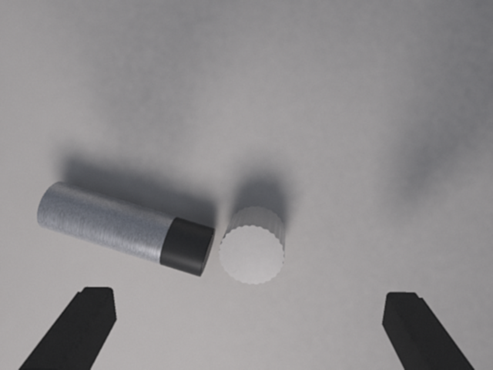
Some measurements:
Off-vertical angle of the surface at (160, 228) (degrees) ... 39
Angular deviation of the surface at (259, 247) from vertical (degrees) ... 90
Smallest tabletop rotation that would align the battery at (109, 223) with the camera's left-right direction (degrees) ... 15
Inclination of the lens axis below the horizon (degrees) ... 71
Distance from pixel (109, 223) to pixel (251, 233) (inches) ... 2.2
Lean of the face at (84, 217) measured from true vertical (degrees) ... 66
